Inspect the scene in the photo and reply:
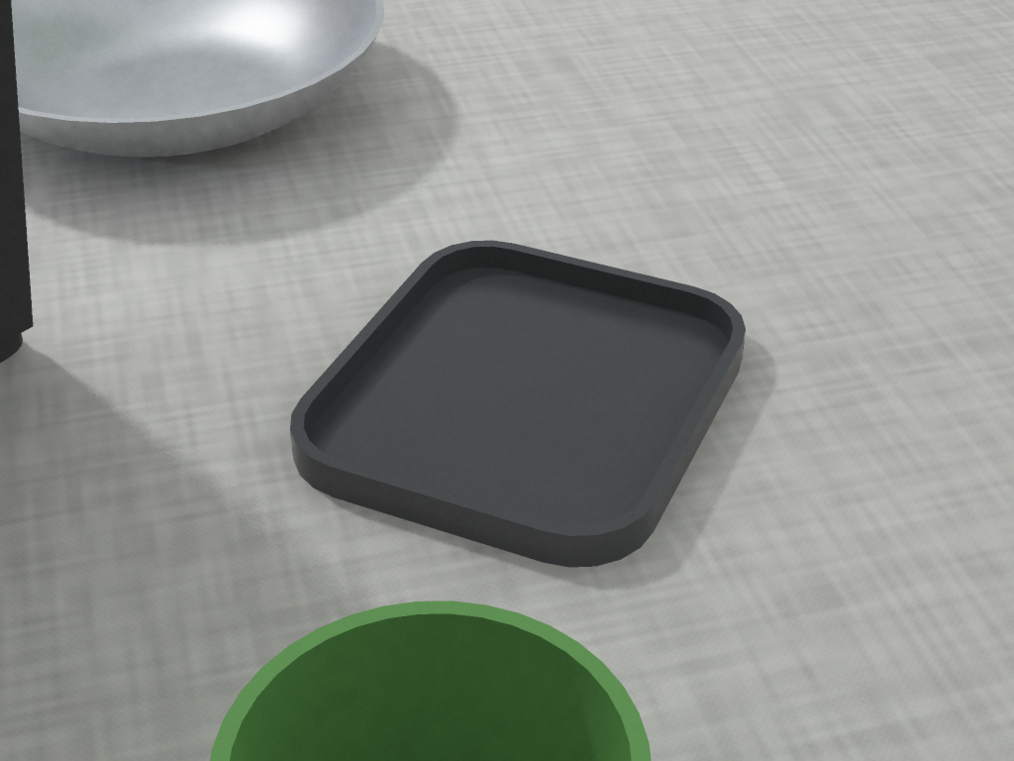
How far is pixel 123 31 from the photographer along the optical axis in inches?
25.42

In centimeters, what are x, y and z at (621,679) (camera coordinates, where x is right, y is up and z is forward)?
(2.8, -7.3, 37.5)

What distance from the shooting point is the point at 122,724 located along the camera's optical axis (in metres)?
0.363

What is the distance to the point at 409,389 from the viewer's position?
18.14 inches

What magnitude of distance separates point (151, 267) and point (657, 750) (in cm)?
25.6

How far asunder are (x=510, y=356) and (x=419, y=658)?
220mm

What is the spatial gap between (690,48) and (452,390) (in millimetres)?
260

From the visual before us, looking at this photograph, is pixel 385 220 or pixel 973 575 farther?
pixel 385 220

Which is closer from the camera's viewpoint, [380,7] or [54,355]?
[54,355]

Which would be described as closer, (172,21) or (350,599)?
(350,599)

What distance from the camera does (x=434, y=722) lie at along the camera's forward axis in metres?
0.269

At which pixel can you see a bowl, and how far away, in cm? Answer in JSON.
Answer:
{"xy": [180, 68], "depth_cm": 62.9}

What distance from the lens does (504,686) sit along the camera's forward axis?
0.262 metres

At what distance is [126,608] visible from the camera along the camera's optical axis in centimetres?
39.3

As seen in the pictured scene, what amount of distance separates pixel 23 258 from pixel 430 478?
14.0 centimetres

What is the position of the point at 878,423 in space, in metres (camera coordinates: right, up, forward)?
(0.110, -0.013, 0.453)

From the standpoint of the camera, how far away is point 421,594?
0.397 meters

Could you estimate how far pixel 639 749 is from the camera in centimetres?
23.4
